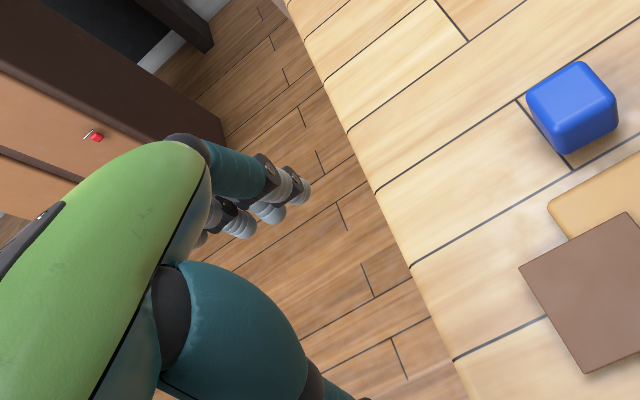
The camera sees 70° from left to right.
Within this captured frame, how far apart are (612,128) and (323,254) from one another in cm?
129.8

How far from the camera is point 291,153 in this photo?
1.875m

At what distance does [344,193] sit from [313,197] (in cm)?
13.7

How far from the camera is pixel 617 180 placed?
0.342 metres

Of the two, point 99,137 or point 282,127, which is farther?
point 282,127

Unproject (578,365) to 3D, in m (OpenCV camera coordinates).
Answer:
(0.177, 0.114, 0.315)

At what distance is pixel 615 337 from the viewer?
0.308 meters

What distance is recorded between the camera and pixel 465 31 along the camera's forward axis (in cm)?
48.2

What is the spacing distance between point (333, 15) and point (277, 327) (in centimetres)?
57.2

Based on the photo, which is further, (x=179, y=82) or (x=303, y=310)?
(x=179, y=82)

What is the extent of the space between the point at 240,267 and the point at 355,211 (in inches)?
21.29

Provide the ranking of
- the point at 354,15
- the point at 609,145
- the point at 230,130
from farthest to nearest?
the point at 230,130
the point at 354,15
the point at 609,145

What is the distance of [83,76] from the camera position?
1.533 meters

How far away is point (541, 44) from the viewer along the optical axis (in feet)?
1.406

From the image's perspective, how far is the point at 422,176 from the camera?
452mm

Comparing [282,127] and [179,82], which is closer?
[282,127]

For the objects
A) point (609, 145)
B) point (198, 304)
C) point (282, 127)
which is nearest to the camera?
point (198, 304)

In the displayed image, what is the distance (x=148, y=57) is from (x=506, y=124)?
2.659m

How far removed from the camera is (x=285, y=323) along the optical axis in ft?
0.369

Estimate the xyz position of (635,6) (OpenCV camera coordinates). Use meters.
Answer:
(0.269, -0.165, 0.392)

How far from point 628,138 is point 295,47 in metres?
1.882

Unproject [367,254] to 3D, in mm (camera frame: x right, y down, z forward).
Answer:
(157, 180, 1515)

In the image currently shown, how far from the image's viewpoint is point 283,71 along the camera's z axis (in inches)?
81.98
